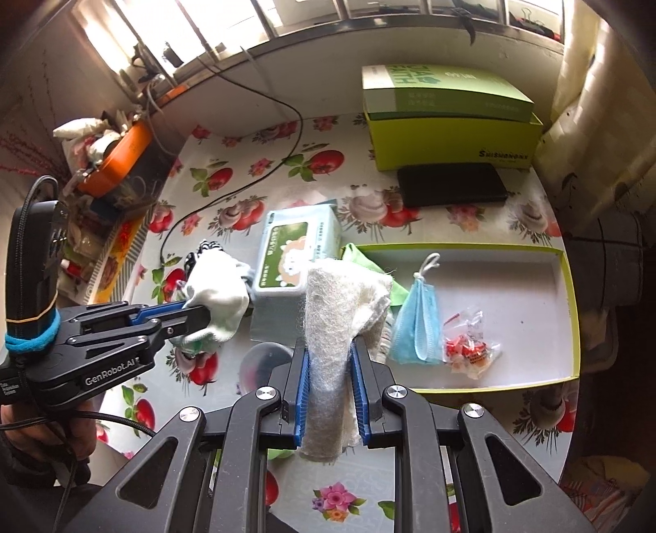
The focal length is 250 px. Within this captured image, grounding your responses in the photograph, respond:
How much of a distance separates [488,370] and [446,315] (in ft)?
0.260

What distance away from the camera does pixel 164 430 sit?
0.180ft

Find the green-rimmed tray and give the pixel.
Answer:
(572, 312)

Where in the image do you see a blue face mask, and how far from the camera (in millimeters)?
[416, 324], 234 millimeters

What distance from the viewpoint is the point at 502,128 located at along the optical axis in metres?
0.248

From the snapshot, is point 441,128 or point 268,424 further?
point 441,128

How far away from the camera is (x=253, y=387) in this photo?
23.0 cm

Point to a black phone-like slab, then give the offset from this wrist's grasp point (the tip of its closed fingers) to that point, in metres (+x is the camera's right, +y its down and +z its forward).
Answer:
(451, 185), offset (0.177, -0.171, 0.185)

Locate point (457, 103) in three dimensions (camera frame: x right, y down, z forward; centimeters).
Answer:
(16.8, -22.6, 23.6)

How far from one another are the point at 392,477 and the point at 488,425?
0.221 metres

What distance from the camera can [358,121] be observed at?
0.446m

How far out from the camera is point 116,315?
5.61 inches

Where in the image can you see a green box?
(447, 119)

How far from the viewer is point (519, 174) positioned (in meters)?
0.298

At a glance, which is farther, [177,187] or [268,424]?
[177,187]

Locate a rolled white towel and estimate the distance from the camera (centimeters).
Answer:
(340, 299), 11.0 centimeters

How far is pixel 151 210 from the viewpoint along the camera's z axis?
0.519m

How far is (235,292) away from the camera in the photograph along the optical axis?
187 millimetres

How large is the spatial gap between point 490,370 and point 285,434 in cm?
24.2

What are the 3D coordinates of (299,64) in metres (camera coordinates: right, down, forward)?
(-0.053, -0.409, 0.352)

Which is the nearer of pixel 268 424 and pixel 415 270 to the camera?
pixel 268 424

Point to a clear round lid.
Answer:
(263,365)

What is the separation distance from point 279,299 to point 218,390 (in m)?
0.169
